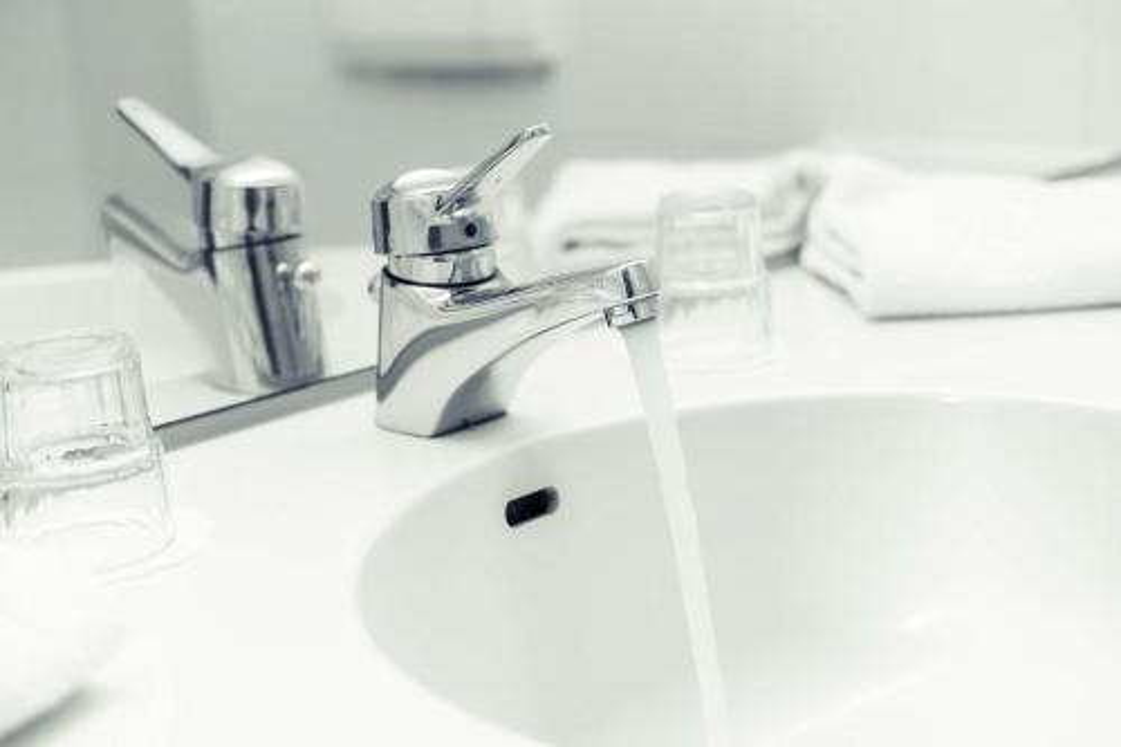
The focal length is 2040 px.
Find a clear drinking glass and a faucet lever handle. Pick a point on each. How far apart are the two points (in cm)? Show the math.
Clear drinking glass: at (714, 281), depth ≈ 112.1 cm
Faucet lever handle: at (494, 171), depth ≈ 88.2 cm
Offset across the image ≈ 11.9 cm
Depth offset = 112.1 - 88.2 = 23.9 cm
Distance = √(offset across the image² + depth offset²) = √(11.9² + 23.9²) = 26.7 cm
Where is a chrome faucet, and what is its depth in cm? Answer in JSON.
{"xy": [471, 297], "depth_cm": 91.5}
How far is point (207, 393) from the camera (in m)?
0.990
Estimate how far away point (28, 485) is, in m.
0.854
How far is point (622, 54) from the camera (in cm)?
122.3
